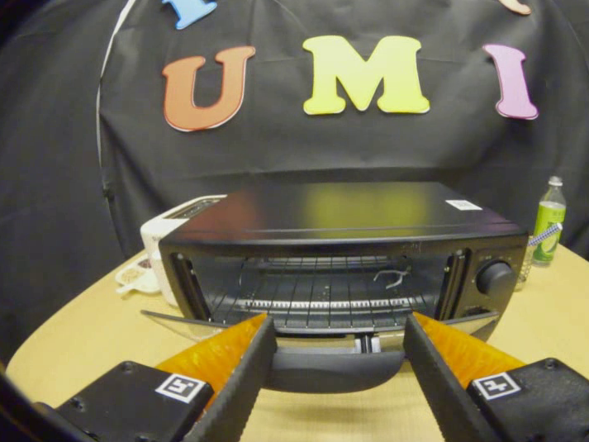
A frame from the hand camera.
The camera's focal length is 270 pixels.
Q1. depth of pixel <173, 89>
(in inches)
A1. The camera is 27.3 inches from pixel <173, 89>.

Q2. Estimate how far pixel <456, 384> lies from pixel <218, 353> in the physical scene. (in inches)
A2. It's about 3.8 inches.

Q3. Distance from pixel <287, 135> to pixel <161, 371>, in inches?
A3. My estimate is 26.7 inches.

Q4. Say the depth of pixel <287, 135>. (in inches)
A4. 26.5 inches or so.

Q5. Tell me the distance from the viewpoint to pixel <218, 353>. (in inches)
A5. Estimated at 4.1 inches.

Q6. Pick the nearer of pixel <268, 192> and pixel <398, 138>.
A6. Pixel <268, 192> is in front.

